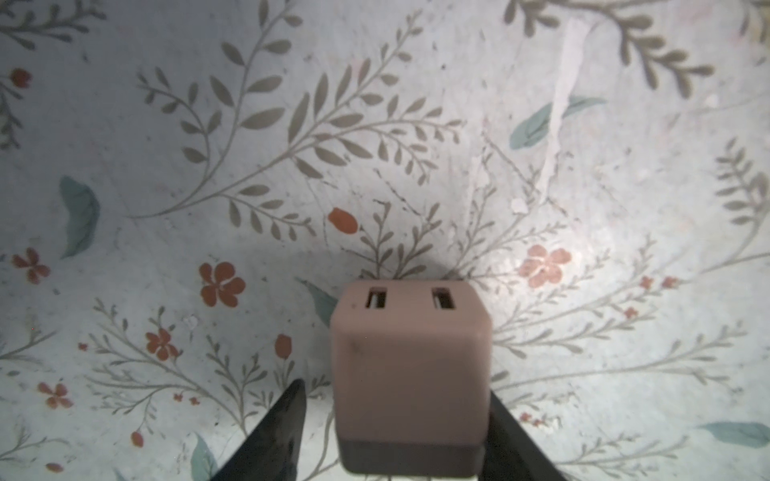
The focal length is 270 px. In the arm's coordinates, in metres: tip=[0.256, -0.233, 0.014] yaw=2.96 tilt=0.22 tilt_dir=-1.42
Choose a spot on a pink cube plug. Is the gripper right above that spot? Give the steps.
Pink cube plug: at (410, 375)
Going straight down, the gripper lands at: (383, 396)
Offset right in the picture ≈ 0.008 m
Offset up in the picture ≈ 0.028 m
Picture right, in the arm's axes = (cos(yaw), sin(yaw)) = (cos(2.96), sin(2.96)) = (-0.984, 0.181)
Picture up, in the arm's axes = (-sin(yaw), cos(yaw)) = (-0.181, -0.984)
Move = offset right × picture right + offset up × picture up = 0.008 × (-0.984, 0.181) + 0.028 × (-0.181, -0.984) = (-0.013, -0.026) m
Goal = tip + move = (0.256, -0.233) + (-0.013, -0.026) = (0.243, -0.259) m
Length of the move = √((-0.013)² + (-0.026)²) = 0.029 m
Lined up (within 0.02 m)? 0.029 ≥ 0.02, so no
